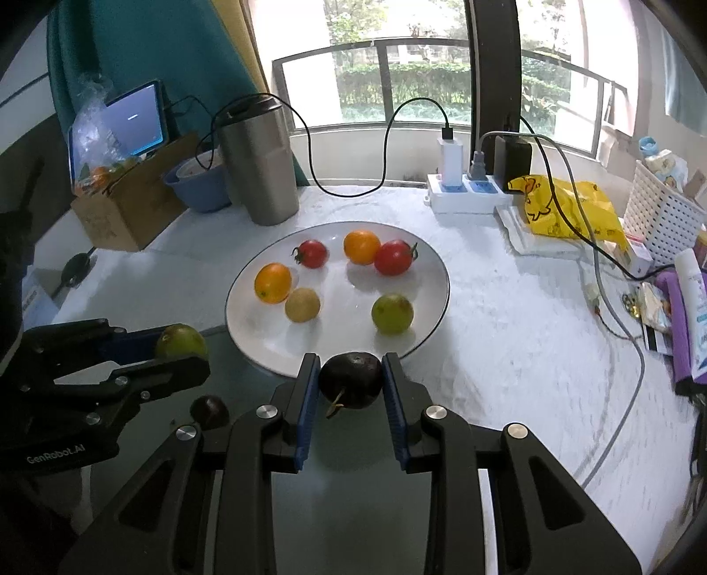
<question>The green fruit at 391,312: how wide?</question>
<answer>2.9 cm</answer>
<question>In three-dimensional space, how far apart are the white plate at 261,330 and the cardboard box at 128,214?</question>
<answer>34.6 cm</answer>
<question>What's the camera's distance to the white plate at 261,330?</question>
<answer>20.7 cm</answer>
